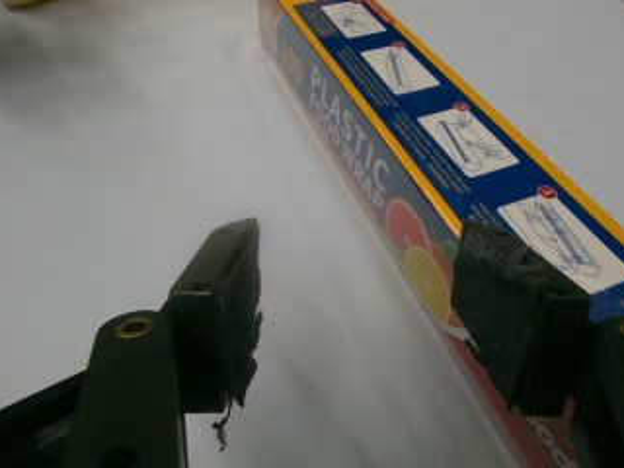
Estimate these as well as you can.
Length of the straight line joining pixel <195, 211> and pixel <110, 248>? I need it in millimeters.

43 mm

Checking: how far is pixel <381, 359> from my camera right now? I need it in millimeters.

164 mm

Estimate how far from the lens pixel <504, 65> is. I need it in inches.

11.7 in

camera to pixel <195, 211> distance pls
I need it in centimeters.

21.2 cm

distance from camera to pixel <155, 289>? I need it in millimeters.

185 mm

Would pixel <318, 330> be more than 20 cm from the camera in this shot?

no

